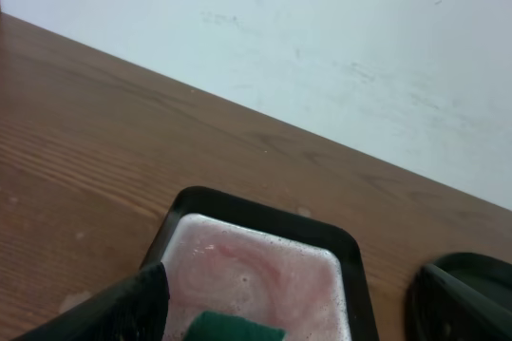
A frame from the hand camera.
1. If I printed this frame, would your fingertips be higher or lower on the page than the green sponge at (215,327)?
Higher
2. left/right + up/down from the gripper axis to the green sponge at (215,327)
Left: 51 mm, down: 114 mm
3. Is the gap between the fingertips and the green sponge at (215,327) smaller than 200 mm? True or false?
True
